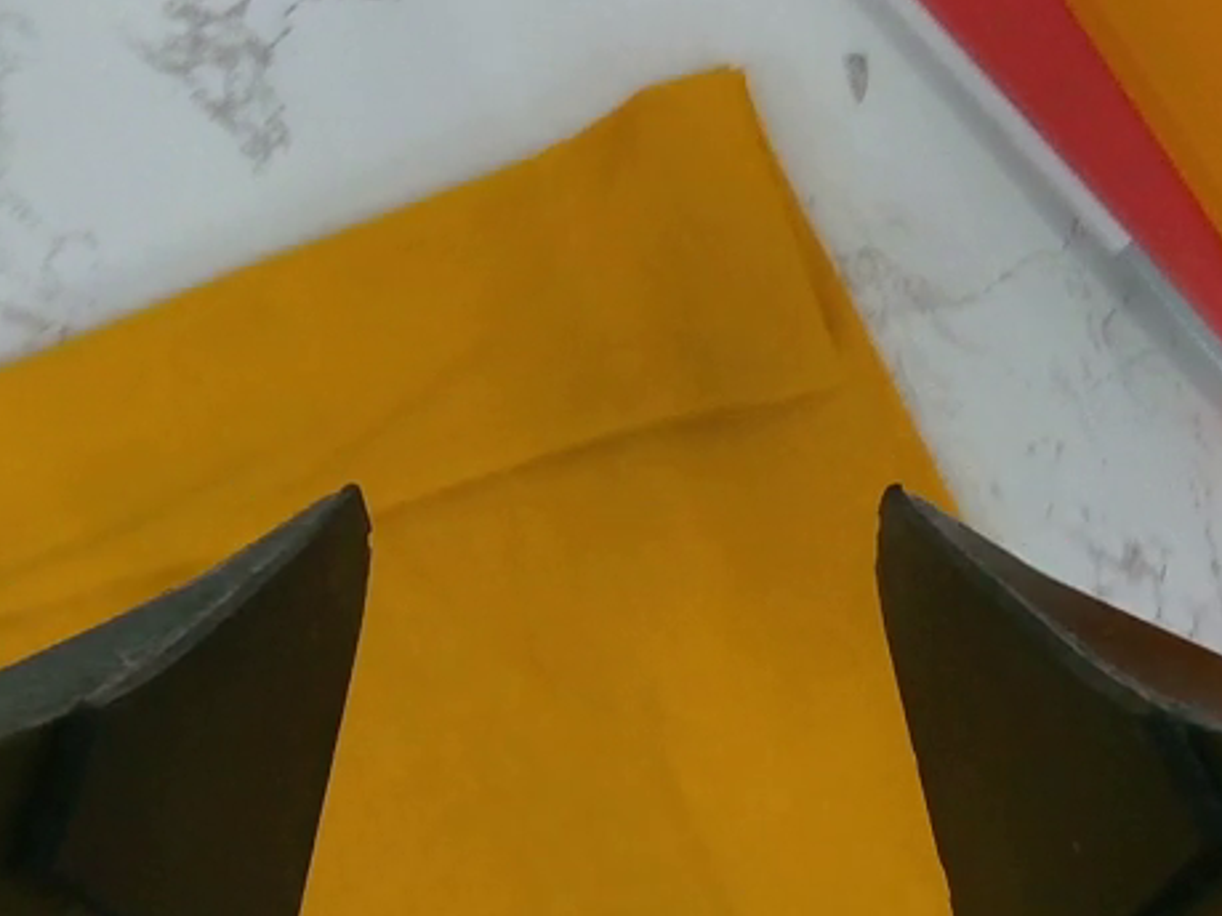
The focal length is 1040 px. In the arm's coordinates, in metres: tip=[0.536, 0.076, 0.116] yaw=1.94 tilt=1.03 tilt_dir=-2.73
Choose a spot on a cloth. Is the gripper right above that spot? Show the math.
Cloth: pixel (624, 784)
Spot straight below the gripper: (654, 530)
Error right in the image ≈ -0.008 m
Error up in the image ≈ -0.057 m
Image right, in the arm's axes = (cos(yaw), sin(yaw)) = (cos(1.94), sin(1.94)) = (-0.361, 0.933)
Image up, in the arm's axes = (-sin(yaw), cos(yaw)) = (-0.933, -0.361)
Move = error right · image right + error up · image up = -0.008 · (-0.361, 0.933) + (-0.057) · (-0.933, -0.361) = (0.056, 0.013) m
New position = tip + move = (0.536, 0.076) + (0.056, 0.013) = (0.592, 0.089) m
Length of the move = √(0.056² + 0.013²) = 0.057 m
Lined up (within 0.02 m)? 0.057 ≥ 0.02, so no
